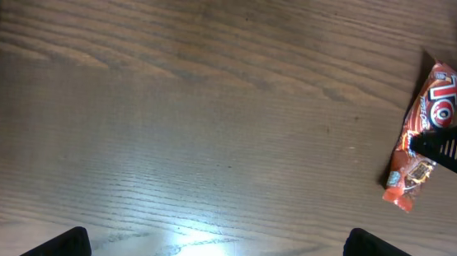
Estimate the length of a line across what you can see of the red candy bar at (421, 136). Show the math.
Physical size ≈ 17.4 cm
Endpoints: (396, 204), (448, 65)
Size in the image = √((448 − 396)² + (204 − 65)²) = 148 px
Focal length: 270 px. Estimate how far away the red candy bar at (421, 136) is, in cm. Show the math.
Distance = focal length × physical size ÷ size in the image = 270 × 17.4 ÷ 148 = 31.7 cm
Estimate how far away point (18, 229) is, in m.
0.299
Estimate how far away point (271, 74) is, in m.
0.302
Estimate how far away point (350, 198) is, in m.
0.334
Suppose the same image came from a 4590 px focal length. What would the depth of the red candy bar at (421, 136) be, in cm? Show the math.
Distance = focal length × physical size ÷ size in the image = 4590 × 17.4 ÷ 148 = 539.6 cm
